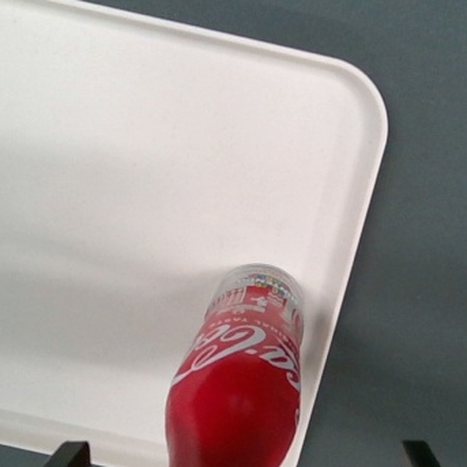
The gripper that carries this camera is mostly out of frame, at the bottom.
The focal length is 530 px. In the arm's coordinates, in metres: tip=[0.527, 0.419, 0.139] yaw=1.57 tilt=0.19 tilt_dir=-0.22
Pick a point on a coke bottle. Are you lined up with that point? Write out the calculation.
Coke bottle: at (238, 394)
Where the gripper would land: (245, 418)
Error right in the picture: about -0.003 m
Error up in the picture: about 0.003 m
Picture right, in the arm's axes = (cos(yaw), sin(yaw)) = (cos(1.57), sin(1.57)) = (0.001, 1.000)
Picture up, in the arm's axes = (-sin(yaw), cos(yaw)) = (-1.000, 0.001)
Move = error right * picture right + error up * picture up = -0.003 * (0.001, 1.000) + 0.003 * (-1.000, 0.001) = (-0.003, -0.003) m
Target = tip + move = (0.527, 0.419) + (-0.003, -0.003) = (0.524, 0.416) m
Distance to move = sqrt((-0.003)^2 + (-0.003)^2) = 0.004 m
Lined up (within 0.02 m)? 0.004 < 0.02, so yes
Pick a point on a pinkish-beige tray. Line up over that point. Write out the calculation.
Pinkish-beige tray: at (36, 149)
Where the gripper would land: (245, 418)
Error right in the picture: about -0.124 m
Error up in the picture: about 0.077 m
Picture right, in the arm's axes = (cos(yaw), sin(yaw)) = (cos(1.57), sin(1.57)) = (0.001, 1.000)
Picture up, in the arm's axes = (-sin(yaw), cos(yaw)) = (-1.000, 0.001)
Move = error right * picture right + error up * picture up = -0.124 * (0.001, 1.000) + 0.077 * (-1.000, 0.001) = (-0.077, -0.124) m
Target = tip + move = (0.527, 0.419) + (-0.077, -0.124) = (0.450, 0.295) m
Distance to move = sqrt((-0.077)^2 + (-0.124)^2) = 0.146 m
Lined up before the move (within 0.02 m)? 0.146 >= 0.02, so no
